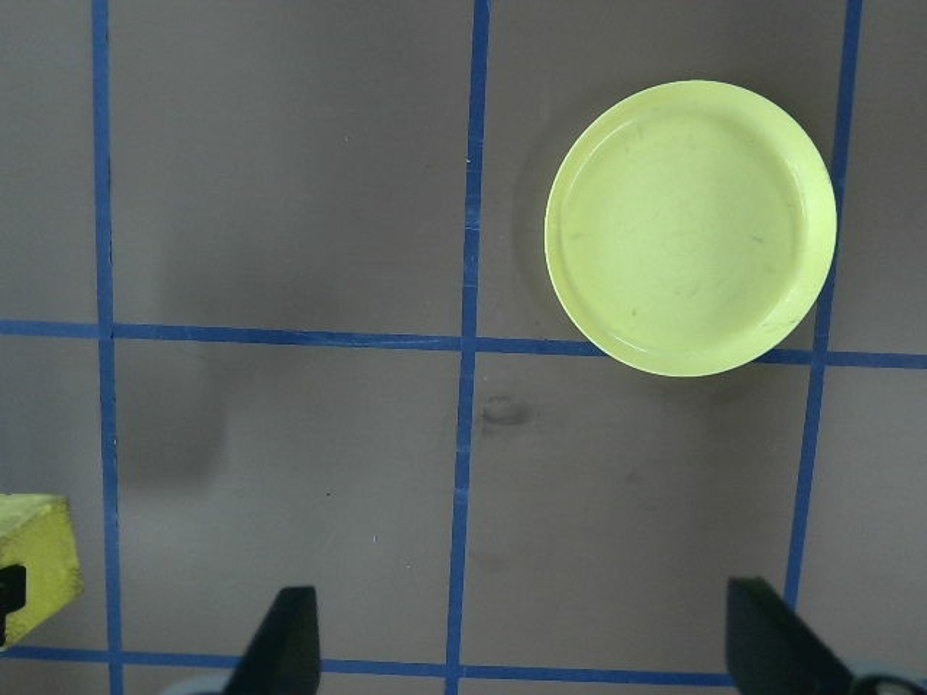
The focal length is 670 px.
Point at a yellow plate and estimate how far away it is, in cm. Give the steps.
Position in the image: (691, 226)
Endpoints: (583, 335), (797, 121)
Size in the image = √((797 − 583)² + (335 − 121)²) = 303 px
True size ≈ 18.7 cm
Distance = focal length × true size ÷ size in the image = 670 × 18.7 ÷ 303 = 41.3 cm
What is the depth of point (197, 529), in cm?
47.2
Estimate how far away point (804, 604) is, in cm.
48.0
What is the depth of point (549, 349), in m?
0.45
